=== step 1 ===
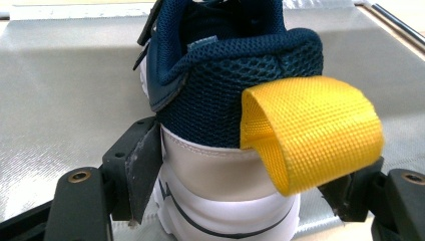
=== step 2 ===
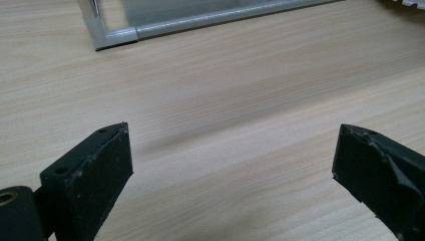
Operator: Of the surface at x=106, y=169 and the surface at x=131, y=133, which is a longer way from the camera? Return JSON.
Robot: {"estimate": "surface at x=131, y=133"}
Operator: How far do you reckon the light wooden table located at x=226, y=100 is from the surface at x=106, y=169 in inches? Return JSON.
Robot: {"estimate_in": 4.3}
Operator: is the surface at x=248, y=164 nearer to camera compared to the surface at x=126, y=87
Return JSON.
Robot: {"estimate": true}
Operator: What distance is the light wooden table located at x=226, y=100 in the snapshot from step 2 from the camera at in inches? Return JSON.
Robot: {"estimate_in": 6.6}
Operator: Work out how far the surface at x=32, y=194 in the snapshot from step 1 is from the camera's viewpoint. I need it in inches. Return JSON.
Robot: {"estimate_in": 4.9}
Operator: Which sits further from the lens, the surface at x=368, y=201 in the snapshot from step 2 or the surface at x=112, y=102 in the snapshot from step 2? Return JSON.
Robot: {"estimate": "surface at x=112, y=102 in the snapshot from step 2"}
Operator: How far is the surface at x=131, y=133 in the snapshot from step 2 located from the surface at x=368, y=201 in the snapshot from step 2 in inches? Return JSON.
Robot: {"estimate_in": 5.2}
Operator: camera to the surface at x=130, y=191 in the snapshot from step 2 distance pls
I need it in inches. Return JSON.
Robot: {"estimate_in": 5.1}
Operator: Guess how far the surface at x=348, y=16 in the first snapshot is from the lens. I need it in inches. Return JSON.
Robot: {"estimate_in": 11.2}
